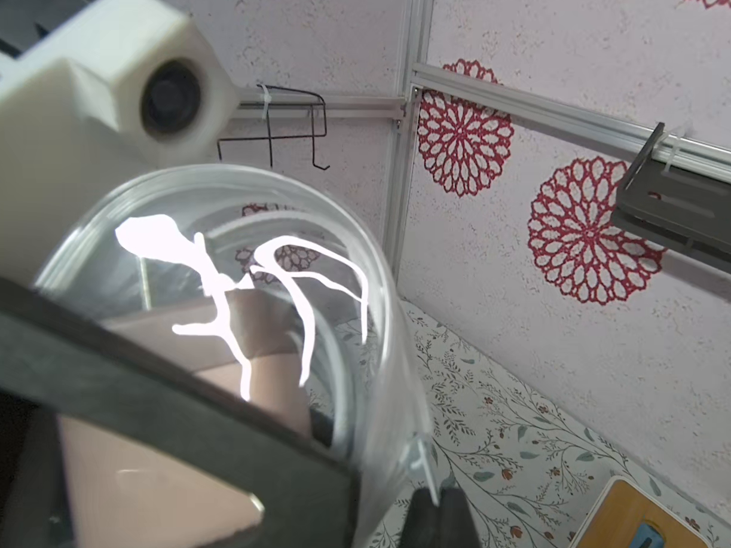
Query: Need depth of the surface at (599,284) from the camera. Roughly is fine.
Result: The camera sees the surface at (599,284) at a depth of 57 centimeters.
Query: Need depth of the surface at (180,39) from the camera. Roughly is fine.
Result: The camera sees the surface at (180,39) at a depth of 10 centimeters.
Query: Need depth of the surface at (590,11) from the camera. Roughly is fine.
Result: The camera sees the surface at (590,11) at a depth of 49 centimeters.
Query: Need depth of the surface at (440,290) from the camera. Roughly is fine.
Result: The camera sees the surface at (440,290) at a depth of 83 centimeters.
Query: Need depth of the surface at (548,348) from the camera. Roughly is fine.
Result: The camera sees the surface at (548,348) at a depth of 66 centimeters.
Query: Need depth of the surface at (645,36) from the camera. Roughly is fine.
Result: The camera sees the surface at (645,36) at a depth of 44 centimeters.
